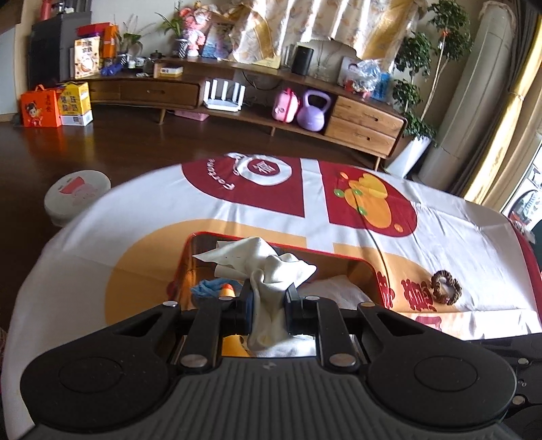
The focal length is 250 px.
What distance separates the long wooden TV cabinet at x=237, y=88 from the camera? It's 151.4 centimeters away.
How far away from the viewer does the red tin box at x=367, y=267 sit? I'd estimate 23.6 centimeters.
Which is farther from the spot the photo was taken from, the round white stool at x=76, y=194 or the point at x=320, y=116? The point at x=320, y=116 lies farther out.
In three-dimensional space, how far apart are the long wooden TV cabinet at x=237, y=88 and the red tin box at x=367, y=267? It's about 162.9 centimeters.
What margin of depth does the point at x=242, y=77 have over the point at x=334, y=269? Something like 128.2 centimeters.
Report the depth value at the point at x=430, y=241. The point at x=430, y=241 sits about 40.6 centimeters away.
